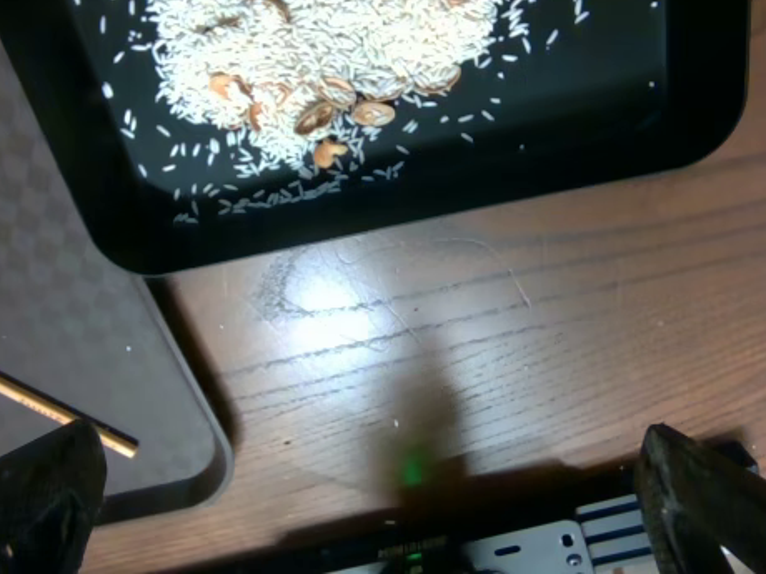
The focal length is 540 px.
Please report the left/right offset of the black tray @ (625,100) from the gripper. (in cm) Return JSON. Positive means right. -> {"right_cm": 11.6}
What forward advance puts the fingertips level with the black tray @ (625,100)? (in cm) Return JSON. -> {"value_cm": 17.9}
